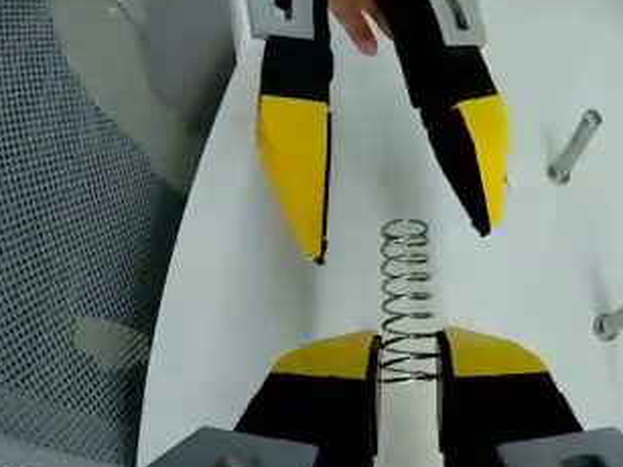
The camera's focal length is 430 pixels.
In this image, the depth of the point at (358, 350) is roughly 4.2 inches.
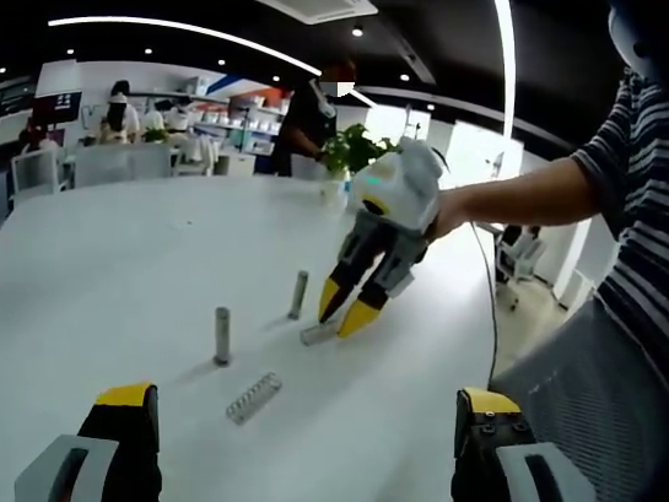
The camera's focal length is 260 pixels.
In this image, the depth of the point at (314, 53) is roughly 149.9 inches.
